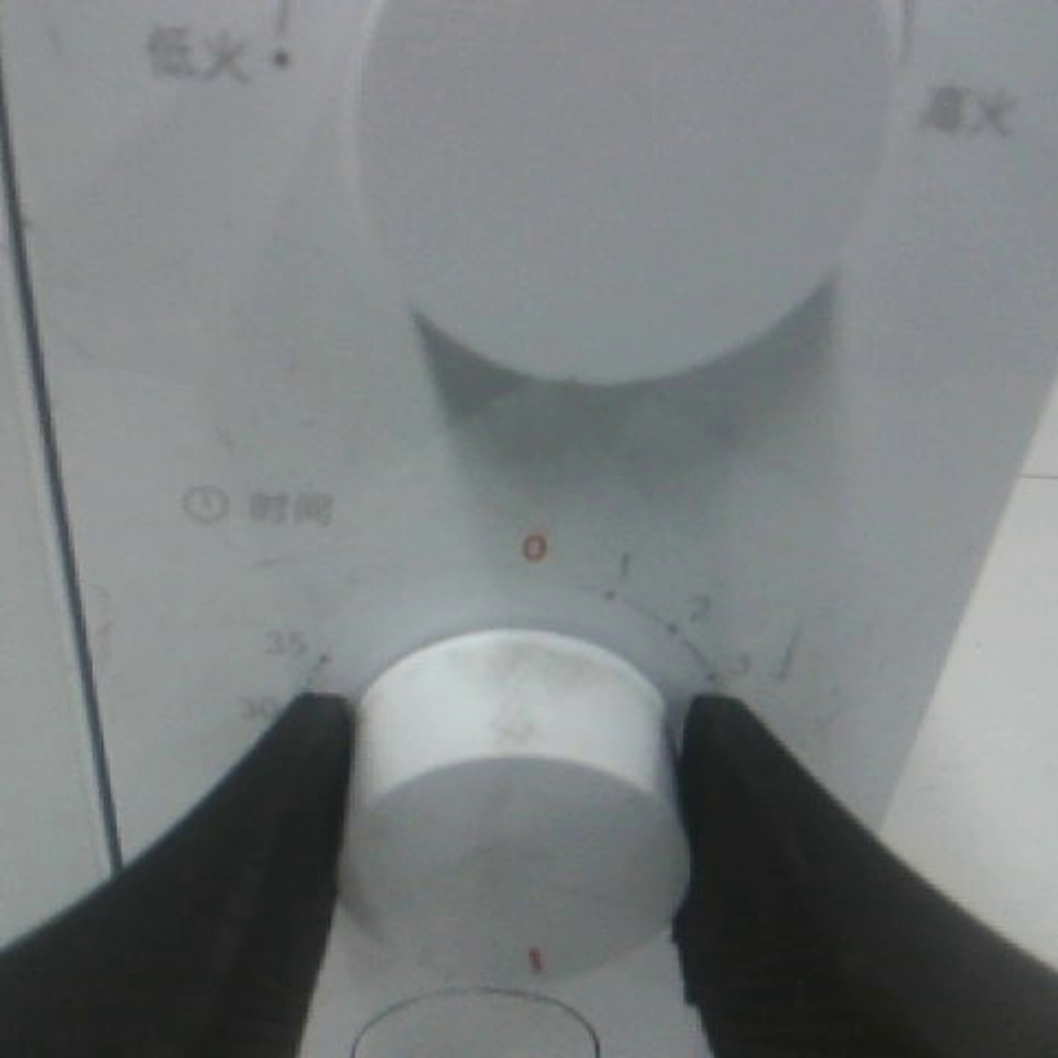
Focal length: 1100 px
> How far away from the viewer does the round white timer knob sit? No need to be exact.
The round white timer knob has a depth from the camera of 106 millimetres.
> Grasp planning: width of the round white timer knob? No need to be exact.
The true width of the round white timer knob is 33 millimetres.
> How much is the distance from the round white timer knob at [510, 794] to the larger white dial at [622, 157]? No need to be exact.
The real-world distance between the round white timer knob and the larger white dial is approximately 61 millimetres.
